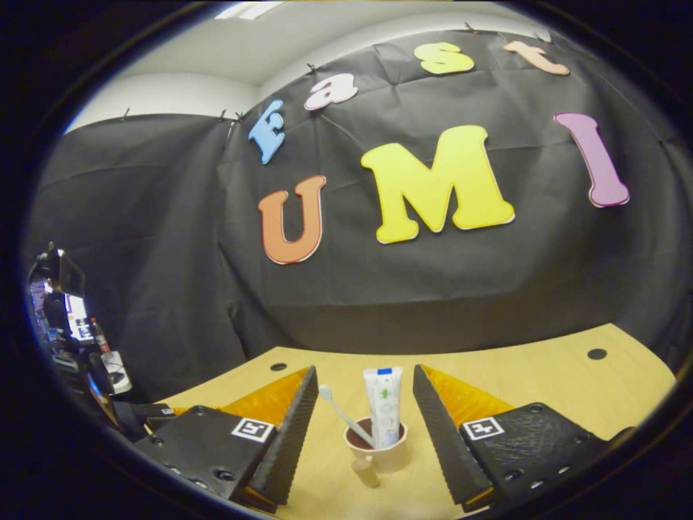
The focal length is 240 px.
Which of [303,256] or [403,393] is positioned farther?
[303,256]

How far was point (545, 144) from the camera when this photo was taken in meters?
0.344

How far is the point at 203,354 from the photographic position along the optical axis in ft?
2.559

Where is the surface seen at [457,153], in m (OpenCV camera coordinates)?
(0.285, -0.326, 0.503)

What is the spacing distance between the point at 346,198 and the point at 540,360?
730 mm

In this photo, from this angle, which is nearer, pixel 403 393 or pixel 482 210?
pixel 403 393

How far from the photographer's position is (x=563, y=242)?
1.138 feet

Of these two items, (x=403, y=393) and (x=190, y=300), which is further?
(x=190, y=300)

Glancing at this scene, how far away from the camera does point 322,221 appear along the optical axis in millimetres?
726

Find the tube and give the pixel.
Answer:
(384, 406)

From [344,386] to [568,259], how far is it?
0.632 metres

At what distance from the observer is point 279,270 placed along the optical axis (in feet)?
2.659

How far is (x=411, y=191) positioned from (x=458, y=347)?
483 mm

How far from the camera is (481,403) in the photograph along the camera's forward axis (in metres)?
0.077

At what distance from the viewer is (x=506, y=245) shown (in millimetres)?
441

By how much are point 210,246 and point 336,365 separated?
0.858 m

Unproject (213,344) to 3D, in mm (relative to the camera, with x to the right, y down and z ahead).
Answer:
(-603, 411, 841)

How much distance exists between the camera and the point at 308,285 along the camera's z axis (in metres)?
0.727

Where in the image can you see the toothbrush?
(343, 416)
